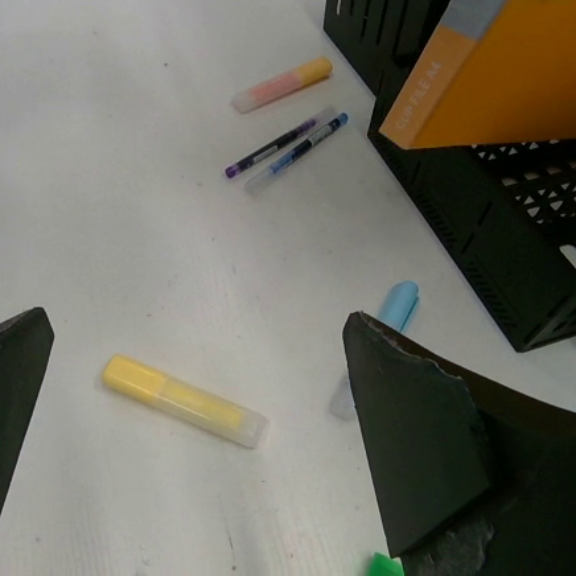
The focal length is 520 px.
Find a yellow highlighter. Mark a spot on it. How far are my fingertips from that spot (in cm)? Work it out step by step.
Where the fingertips would meet: pixel (196, 324), depth ≈ 14.9 cm
Yellow highlighter: pixel (128, 377), depth ≈ 36.0 cm
Ahead = object depth - fingertip depth = 36.0 - 14.9 = 21.1 cm
Right of the fingertips ≈ -5.6 cm
Down from the fingertips ≈ 6.0 cm
Distance = √(ahead² + right² + down²) = √(21.1² + (-5.6)² + 6.0²) = 22.6 cm
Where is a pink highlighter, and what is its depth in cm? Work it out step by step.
Location: (316, 70)
Edges: (234, 106), (331, 64)
Size in the image = √((331 - 234)² + (106 - 64)²) = 106 px
Actual size ≈ 11.7 cm
Depth = focal length × actual size / size in the image = 520 × 11.7 / 106 = 57.4 cm
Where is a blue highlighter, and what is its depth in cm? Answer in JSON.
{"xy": [398, 311], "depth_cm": 38.1}
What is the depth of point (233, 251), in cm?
43.9
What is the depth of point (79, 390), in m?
0.372
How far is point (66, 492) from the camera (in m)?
0.332
